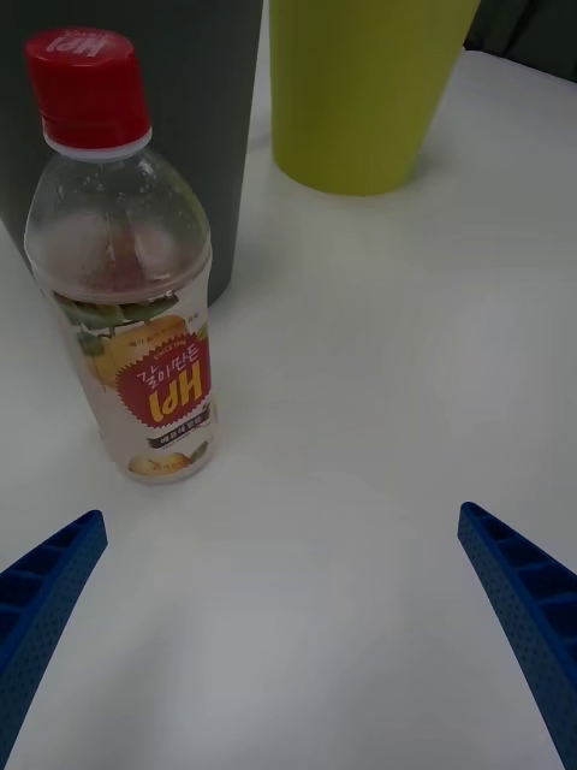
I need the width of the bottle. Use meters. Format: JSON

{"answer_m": 0.066}

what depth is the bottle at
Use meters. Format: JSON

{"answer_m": 0.162}

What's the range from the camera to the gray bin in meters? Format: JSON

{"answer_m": 0.222}

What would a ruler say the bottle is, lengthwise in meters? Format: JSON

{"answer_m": 0.205}

